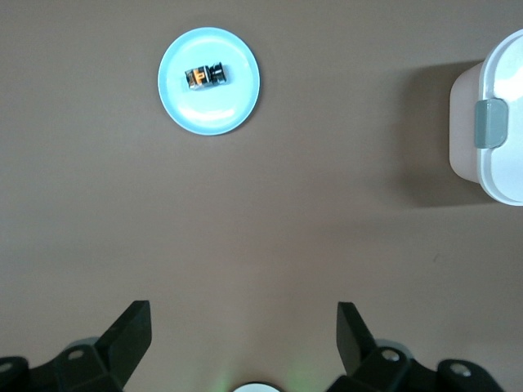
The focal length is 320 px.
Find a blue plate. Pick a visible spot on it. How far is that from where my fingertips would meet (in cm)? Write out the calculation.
Where the fingertips would meet: at (244, 319), depth ≈ 16.4 cm
Blue plate: at (207, 110), depth ≈ 58.7 cm
Forward = object depth - fingertip depth = 58.7 - 16.4 = 42.3 cm
Right of the fingertips ≈ -9.4 cm
Down from the fingertips ≈ -22.7 cm
Straight-line distance = √(forward² + right² + down²) = √(42.3² + (-9.4)² + (-22.7)²) = 48.9 cm
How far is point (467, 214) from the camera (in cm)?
60.4
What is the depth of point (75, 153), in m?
0.622
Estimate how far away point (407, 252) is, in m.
0.624
